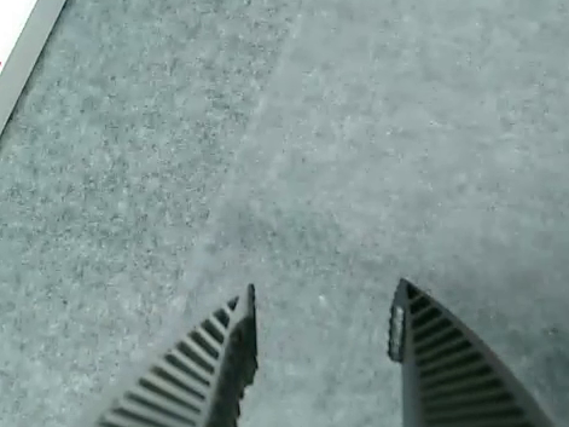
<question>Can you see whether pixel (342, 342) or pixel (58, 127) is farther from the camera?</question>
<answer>Pixel (58, 127), I'd say.</answer>
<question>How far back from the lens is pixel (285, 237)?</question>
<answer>It's roughly 0.284 meters from the lens.</answer>
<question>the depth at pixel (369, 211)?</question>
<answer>0.282 meters or so.</answer>
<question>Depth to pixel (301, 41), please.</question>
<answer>Maybe 0.322 meters.</answer>
